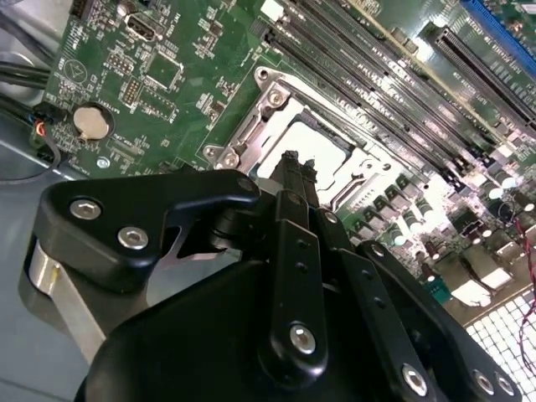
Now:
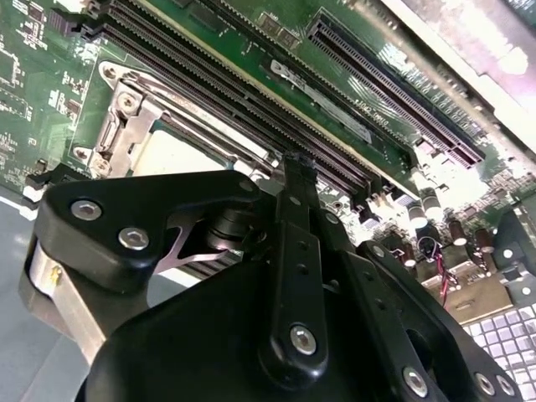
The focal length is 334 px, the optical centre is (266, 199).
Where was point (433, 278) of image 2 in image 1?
[507, 245]
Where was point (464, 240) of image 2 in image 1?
[532, 206]
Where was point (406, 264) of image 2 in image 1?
[484, 234]
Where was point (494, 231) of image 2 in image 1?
out of view
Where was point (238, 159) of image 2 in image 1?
[356, 146]
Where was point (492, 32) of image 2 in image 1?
out of view
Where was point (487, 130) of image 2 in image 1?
out of view
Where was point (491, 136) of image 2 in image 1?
out of view
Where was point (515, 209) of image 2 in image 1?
out of view
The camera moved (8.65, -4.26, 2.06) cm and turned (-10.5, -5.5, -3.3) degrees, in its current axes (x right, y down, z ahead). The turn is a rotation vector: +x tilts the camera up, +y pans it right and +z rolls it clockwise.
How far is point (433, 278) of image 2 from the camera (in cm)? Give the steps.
In image 1: (507, 245)
Lens distortion: small
Corrected for the turn = (507, 245) rotated by (10.5, 5.5, 3.3) degrees = (554, 200)
Disparity in x = 554 − 433 = 121 px
Pixels from centre = 554 − 266 = 288 px
Depth = (focal length × move right − pixels from centre × move ahead) / disparity = (334 × 8.65 − 288 × 2.06) / 121 = (2889.1 − 593.28) / 121 = 2295.82 / 121 = 19.0 cm
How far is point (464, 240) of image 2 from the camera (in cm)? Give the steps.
In image 1: (532, 206)
Lens distortion: small
Corrected for the turn = (532, 206) rotated by (10.5, 5.5, 3.3) degrees = (593, 160)
Disparity in x = 593 − 464 = 129 px
Pixels from centre = 593 − 266 = 327 px
Depth = (focal length × move right − pixels from centre × move ahead) / disparity = (334 × 8.65 − 327 × 2.06) / 129 = (2889.1 − 673.62) / 129 = 2215.48 / 129 = 17.2 cm
